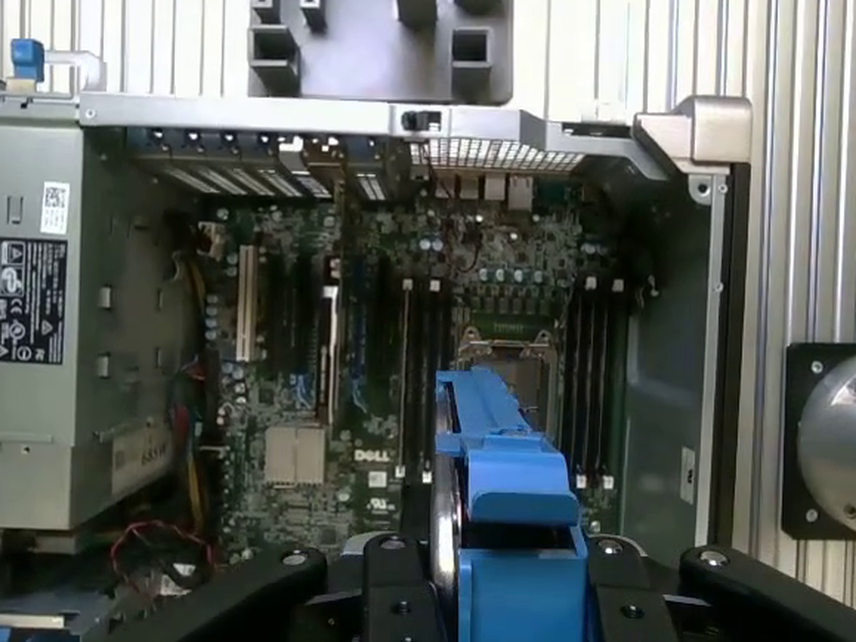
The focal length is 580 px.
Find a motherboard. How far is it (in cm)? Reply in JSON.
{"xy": [340, 299], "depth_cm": 37.2}
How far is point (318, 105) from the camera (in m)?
0.289
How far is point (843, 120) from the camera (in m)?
0.465
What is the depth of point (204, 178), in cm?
37.9
